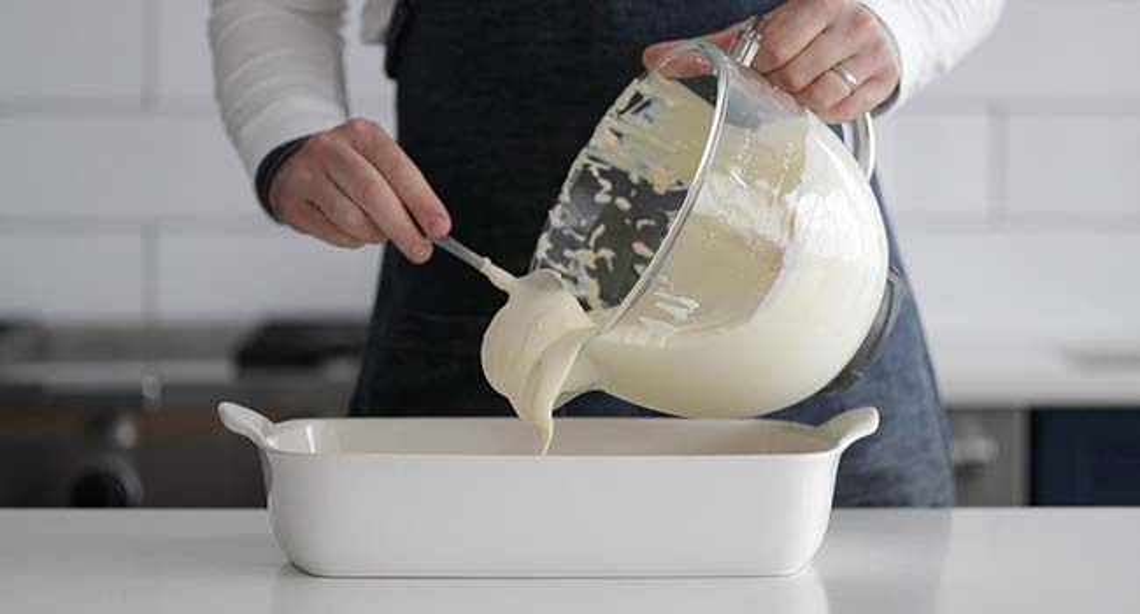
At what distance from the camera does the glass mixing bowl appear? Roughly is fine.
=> 1.7 metres
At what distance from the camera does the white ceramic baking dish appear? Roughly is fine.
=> 1.7 metres
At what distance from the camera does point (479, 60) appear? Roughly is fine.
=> 2.2 metres
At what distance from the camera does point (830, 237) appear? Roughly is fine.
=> 1.7 metres
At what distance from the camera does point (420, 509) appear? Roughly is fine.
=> 1.7 metres
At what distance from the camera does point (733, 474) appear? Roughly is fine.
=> 1.7 metres
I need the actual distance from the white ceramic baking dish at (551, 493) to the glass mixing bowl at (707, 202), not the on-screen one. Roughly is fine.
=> 0.2 metres
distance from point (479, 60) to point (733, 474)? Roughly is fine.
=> 0.6 metres
